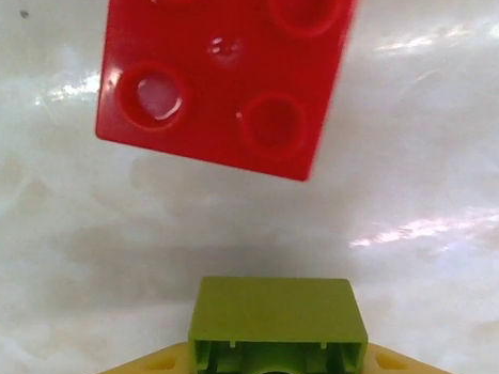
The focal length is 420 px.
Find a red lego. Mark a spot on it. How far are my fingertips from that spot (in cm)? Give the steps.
Where the fingertips would meet: at (274, 365), depth ≈ 9.4 cm
Red lego: at (224, 45), depth ≈ 5.6 cm
Forward = object depth − fingertip depth = 5.6 − 9.4 = -3.8 cm
Right of the fingertips ≈ -0.7 cm
Down from the fingertips ≈ -5.6 cm
Straight-line distance = √(forward² + right² + down²) = √((-3.8)² + (-0.7)² + (-5.6)²) = 6.8 cm
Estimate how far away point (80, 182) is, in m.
0.10
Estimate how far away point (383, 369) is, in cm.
7.8
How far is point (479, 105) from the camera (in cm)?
10.0
